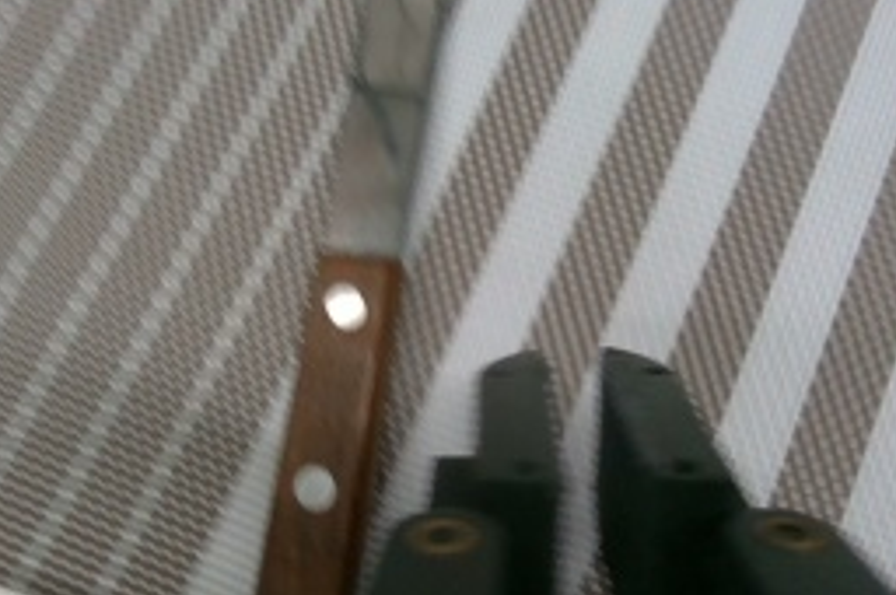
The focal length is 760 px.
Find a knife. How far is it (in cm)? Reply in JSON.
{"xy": [316, 519], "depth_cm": 10.3}
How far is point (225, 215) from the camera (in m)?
0.13
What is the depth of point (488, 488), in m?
0.07
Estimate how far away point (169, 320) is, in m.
0.12
